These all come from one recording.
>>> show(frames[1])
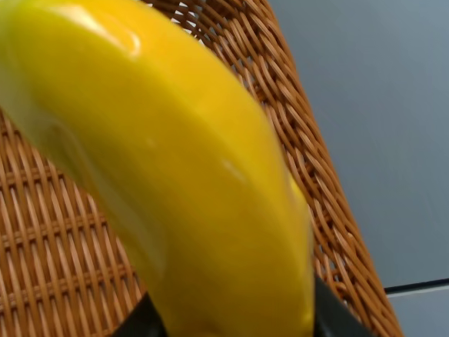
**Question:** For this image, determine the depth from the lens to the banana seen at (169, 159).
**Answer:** 6.9 centimeters

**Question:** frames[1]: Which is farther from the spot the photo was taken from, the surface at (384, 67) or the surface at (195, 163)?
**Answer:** The surface at (384, 67)

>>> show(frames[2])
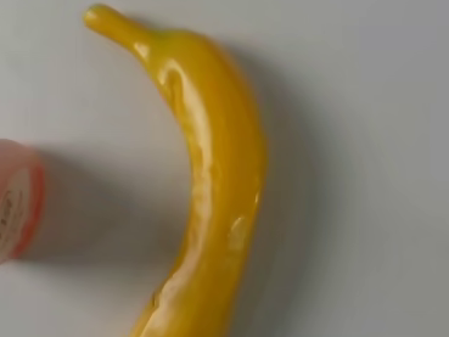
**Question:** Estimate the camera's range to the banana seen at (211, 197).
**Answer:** 30.8 centimeters

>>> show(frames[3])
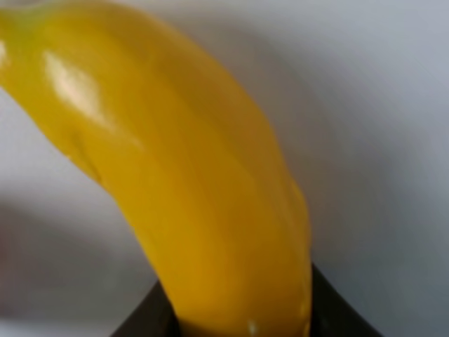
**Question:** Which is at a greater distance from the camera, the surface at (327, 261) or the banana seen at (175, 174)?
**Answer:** The surface at (327, 261)

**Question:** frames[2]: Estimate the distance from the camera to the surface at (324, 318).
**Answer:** 33.6 centimeters

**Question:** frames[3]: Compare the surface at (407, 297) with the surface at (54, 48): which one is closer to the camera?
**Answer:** The surface at (54, 48)

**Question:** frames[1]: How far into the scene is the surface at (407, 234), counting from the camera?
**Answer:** 31.4 centimeters

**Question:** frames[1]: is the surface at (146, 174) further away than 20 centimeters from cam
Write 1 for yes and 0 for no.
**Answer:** 0

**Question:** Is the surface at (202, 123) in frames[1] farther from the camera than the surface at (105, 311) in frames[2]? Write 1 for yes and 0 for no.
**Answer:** 0

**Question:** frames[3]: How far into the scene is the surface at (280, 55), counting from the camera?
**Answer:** 10.8 centimeters

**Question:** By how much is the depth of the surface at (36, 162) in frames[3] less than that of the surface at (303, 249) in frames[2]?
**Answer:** 20.8 centimeters

